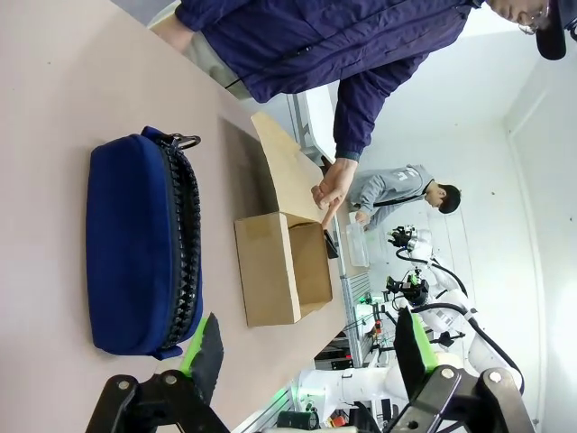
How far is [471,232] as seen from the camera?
10.286 ft

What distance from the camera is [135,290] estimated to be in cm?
24.9

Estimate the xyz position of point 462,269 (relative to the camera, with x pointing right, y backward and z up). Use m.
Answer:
(1.856, -3.145, -0.512)

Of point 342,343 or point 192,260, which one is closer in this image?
point 192,260

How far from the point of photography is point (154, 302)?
24.2 cm

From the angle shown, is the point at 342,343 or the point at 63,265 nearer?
the point at 63,265

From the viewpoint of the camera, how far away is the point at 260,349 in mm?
549

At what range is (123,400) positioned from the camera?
86 mm

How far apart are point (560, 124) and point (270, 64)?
2.63 meters

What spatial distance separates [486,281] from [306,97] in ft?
9.62

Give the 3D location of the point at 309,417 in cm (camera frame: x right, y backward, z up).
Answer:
(6.0, -81.5, -55.6)

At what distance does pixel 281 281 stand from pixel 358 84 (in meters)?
0.53

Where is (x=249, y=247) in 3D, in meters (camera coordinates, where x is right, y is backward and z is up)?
(-0.065, -0.541, -0.044)

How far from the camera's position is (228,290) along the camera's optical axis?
19.60 inches

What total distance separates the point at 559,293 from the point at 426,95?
92.30 inches

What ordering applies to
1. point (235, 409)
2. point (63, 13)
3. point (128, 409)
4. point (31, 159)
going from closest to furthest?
point (128, 409) → point (31, 159) → point (63, 13) → point (235, 409)

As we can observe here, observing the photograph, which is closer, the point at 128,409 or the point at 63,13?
the point at 128,409

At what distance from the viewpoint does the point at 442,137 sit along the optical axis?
3.27 metres

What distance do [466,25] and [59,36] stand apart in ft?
7.24

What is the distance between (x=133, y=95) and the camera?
1.204 ft

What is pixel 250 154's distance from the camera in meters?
0.67

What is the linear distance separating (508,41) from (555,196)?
1.50 metres

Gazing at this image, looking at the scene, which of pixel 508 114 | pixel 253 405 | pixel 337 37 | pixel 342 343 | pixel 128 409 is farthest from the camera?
pixel 508 114
